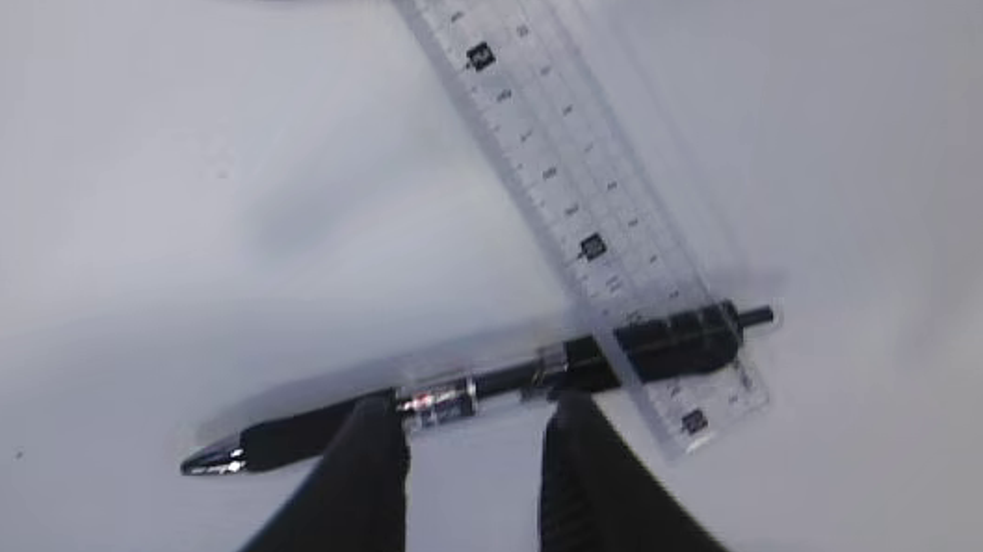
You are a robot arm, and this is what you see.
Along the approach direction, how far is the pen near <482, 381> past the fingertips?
Along the tool axis, the pen near <482, 381> sits beyond the tool tip by 3.5 in.
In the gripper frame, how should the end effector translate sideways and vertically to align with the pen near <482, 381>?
In the end effector's frame, pointing the fingers straight at the pen near <482, 381> calls for a shift of 0.2 in right and 2.1 in down.
